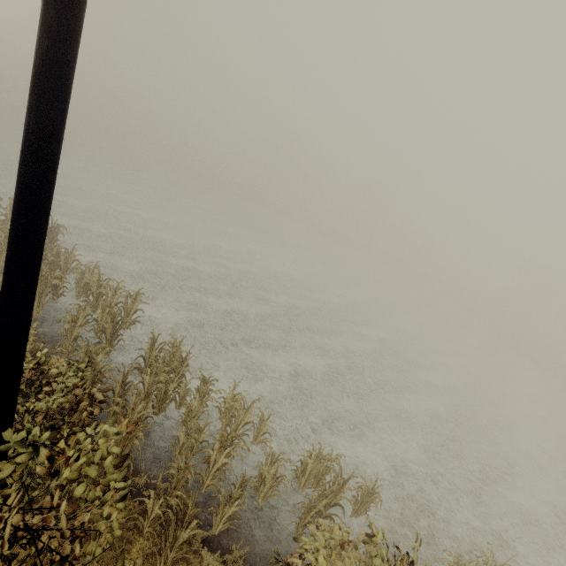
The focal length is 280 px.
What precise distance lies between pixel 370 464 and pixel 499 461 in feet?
25.4

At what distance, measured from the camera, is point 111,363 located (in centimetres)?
930

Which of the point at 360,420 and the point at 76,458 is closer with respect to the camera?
the point at 76,458

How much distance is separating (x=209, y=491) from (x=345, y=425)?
5.90 m

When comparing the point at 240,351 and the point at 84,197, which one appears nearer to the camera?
the point at 240,351

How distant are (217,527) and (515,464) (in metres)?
14.4

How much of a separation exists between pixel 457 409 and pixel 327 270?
71.4 feet

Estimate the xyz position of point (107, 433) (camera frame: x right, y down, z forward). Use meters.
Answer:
(-3.47, 2.98, 5.60)

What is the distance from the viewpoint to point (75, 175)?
28578mm

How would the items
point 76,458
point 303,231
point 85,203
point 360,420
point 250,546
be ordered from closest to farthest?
1. point 76,458
2. point 250,546
3. point 360,420
4. point 85,203
5. point 303,231

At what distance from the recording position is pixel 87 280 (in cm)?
1037

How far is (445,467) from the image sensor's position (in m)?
11.1

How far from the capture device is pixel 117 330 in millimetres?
9172

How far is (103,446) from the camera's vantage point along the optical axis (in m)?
3.64

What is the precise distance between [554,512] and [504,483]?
77.5 inches

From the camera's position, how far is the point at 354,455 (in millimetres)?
9828

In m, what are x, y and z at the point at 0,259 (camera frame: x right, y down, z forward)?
(-9.54, -0.79, 9.55)

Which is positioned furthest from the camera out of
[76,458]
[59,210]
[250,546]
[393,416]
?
[59,210]

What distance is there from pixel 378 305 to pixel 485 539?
21.0m

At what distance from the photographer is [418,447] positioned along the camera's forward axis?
11.6 meters

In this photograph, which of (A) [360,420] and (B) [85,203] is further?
(B) [85,203]
